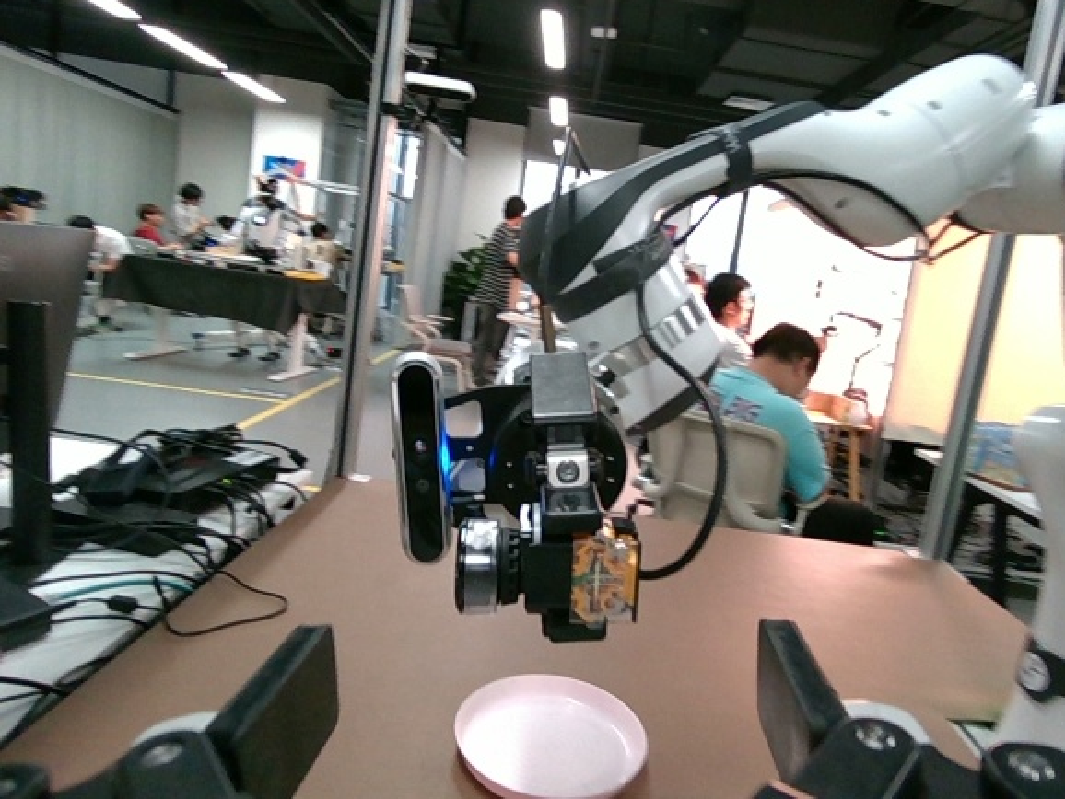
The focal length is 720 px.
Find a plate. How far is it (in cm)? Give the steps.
Location: (538, 735)
Edges: (456, 736), (645, 736)
Apparent span = 645 − 456 = 189 px
Real span ≈ 18.4 cm
Depth = focal length × real span ÷ apparent span = 720 × 18.4 ÷ 189 = 70.1 cm
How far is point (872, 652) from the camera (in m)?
1.01
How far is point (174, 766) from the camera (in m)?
0.10
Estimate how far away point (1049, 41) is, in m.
1.36
